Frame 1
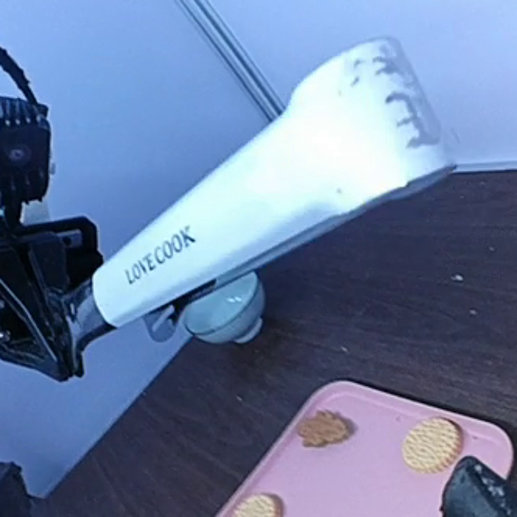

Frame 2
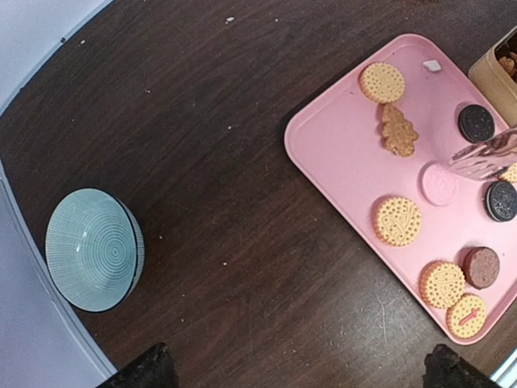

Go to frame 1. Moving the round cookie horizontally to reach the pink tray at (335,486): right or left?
left

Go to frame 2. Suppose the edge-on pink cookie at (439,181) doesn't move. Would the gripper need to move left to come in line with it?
No

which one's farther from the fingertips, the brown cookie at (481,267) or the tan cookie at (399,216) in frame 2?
brown cookie

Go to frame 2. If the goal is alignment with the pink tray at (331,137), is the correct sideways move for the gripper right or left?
right

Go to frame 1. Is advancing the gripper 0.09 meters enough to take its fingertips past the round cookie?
No

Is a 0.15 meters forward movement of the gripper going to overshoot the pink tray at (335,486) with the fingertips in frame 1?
No

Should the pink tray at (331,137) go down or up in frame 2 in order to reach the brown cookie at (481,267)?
down

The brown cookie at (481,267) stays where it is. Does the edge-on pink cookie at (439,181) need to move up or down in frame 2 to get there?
down

